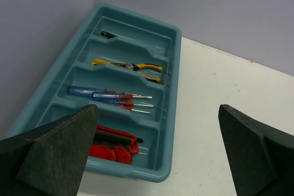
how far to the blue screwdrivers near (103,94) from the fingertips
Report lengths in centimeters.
39.1
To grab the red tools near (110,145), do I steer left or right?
left
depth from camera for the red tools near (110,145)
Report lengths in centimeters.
41.3
